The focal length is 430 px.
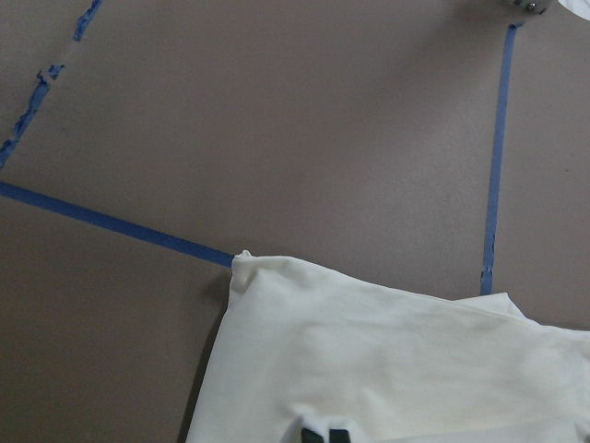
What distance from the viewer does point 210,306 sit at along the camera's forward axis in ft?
1.04

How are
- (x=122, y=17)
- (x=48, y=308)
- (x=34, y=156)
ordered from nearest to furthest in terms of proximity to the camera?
(x=48, y=308) → (x=34, y=156) → (x=122, y=17)

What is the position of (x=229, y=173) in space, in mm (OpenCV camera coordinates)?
(-55, -42, 355)

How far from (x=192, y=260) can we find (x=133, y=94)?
0.15 m

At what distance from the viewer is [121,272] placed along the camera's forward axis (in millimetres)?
315

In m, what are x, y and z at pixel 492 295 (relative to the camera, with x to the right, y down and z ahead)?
(0.164, 0.060, 0.356)

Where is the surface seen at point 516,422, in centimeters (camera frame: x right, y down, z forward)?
(16.5, 14.8, 31.9)

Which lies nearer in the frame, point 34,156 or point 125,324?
point 125,324

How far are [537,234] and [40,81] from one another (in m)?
0.45

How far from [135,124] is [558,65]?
440mm

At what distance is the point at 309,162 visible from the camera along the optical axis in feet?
1.22

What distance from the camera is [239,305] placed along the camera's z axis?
30.9 cm

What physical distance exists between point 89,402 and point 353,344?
7.25 inches

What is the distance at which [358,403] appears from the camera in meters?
0.31

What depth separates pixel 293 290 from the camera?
0.32 m

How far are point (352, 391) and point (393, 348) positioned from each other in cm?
4.4

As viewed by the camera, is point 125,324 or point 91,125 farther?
point 91,125

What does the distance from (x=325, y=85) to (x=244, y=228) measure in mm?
162

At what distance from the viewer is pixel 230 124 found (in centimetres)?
37.1

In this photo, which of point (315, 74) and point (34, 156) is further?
point (315, 74)

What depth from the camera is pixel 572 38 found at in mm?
481

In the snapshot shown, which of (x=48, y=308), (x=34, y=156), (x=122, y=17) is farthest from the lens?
(x=122, y=17)

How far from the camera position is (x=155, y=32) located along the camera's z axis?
389mm
